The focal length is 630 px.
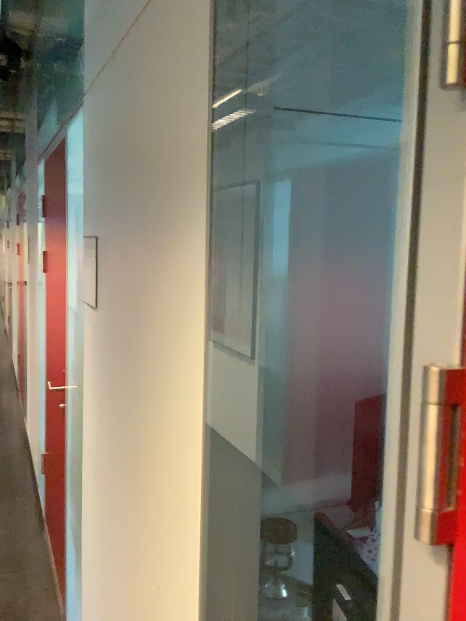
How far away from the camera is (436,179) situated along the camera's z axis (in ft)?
1.46

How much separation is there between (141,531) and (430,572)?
3.19 feet

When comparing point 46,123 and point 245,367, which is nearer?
point 245,367

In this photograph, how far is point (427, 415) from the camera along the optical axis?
426 millimetres

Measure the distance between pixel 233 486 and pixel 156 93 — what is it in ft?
2.37

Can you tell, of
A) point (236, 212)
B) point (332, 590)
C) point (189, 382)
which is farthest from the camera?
point (332, 590)

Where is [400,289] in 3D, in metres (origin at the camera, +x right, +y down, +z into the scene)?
(0.12, -0.01, 0.45)

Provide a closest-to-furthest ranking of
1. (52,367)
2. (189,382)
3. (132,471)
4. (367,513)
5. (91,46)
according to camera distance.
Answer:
(189,382) → (132,471) → (91,46) → (367,513) → (52,367)

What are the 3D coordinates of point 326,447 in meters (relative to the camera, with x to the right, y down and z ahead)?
(0.34, 0.50, 2.30)

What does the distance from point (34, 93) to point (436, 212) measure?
164 inches

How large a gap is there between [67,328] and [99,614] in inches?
44.1

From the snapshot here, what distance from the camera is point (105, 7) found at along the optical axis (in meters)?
1.73

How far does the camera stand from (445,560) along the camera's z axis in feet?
1.43

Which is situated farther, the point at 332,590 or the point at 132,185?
the point at 132,185

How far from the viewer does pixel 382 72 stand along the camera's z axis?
6.84 ft

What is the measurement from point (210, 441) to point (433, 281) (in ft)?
1.79

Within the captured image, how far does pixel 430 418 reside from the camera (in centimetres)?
42

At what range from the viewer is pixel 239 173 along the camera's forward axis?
89 centimetres

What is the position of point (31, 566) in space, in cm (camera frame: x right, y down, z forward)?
(-103, 131, 325)

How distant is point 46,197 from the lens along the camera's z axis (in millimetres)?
2874

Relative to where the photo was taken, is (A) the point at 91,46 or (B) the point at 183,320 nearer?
(B) the point at 183,320

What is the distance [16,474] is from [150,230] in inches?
145

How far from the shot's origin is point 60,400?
3057 millimetres
